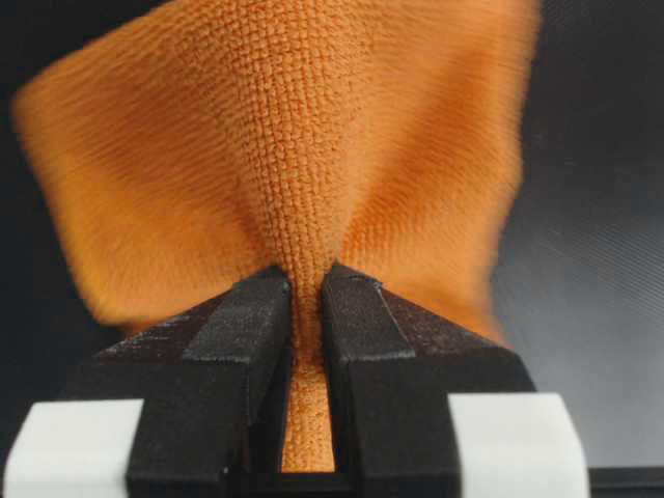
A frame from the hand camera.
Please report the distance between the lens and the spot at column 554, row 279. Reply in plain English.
The spot at column 554, row 279 sits about 19.5 cm away.
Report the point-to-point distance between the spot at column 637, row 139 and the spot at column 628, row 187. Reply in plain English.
Just about 1.4 cm.
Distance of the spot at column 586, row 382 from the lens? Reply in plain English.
Estimated at 20.6 cm.
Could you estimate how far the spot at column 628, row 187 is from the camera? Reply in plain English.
I'd estimate 18.5 cm.
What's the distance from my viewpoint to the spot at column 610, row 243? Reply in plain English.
That's 19.0 cm.
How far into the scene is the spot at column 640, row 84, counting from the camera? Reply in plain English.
I'd say 17.4 cm.
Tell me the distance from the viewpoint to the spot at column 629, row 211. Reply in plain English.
The camera is 18.7 cm from the spot at column 629, row 211.
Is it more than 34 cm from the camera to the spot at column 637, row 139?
no
